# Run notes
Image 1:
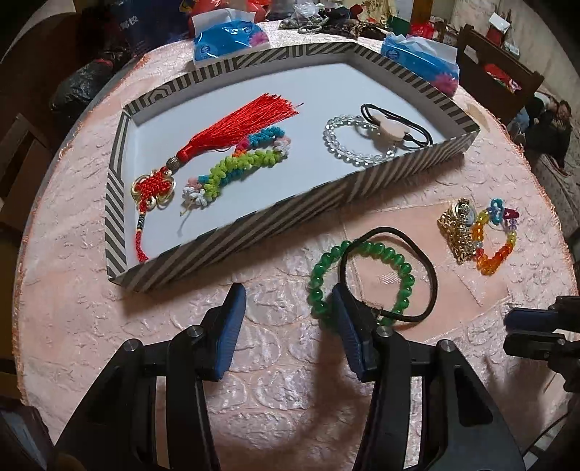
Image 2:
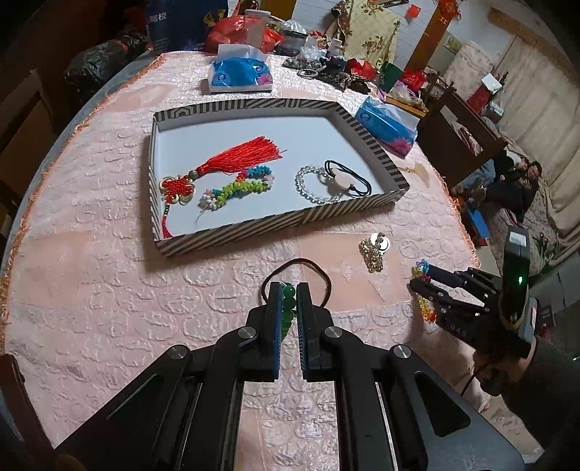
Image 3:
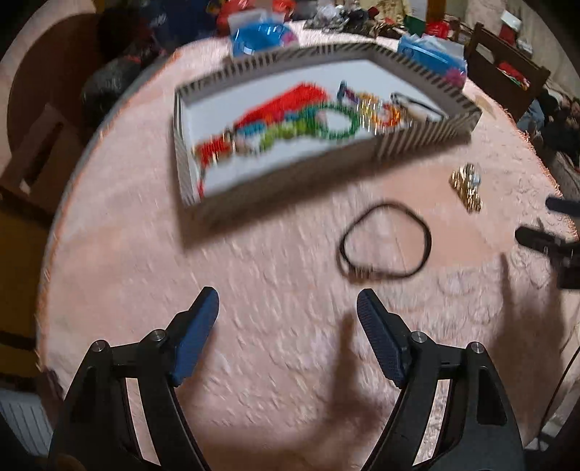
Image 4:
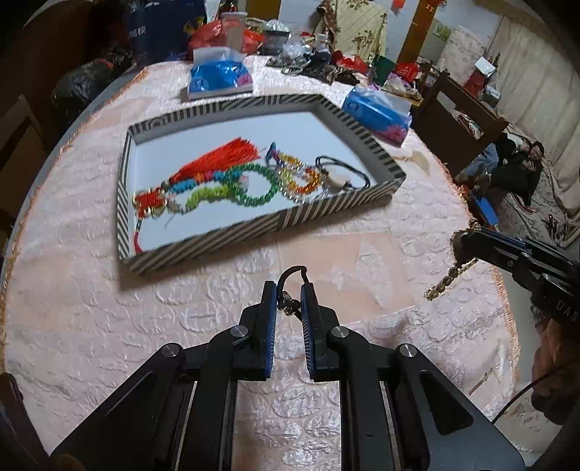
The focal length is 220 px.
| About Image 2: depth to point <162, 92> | 346 mm |
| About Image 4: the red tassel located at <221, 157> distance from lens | 261 mm |
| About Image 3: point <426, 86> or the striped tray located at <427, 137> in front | the striped tray located at <427, 137> |
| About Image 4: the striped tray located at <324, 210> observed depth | 231 mm |
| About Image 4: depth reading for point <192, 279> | 187 mm |
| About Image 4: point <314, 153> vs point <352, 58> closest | point <314, 153> |
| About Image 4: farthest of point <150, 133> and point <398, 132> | point <398, 132> |
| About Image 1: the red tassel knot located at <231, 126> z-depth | 180 mm |
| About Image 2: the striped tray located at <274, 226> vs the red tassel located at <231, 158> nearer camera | the striped tray |
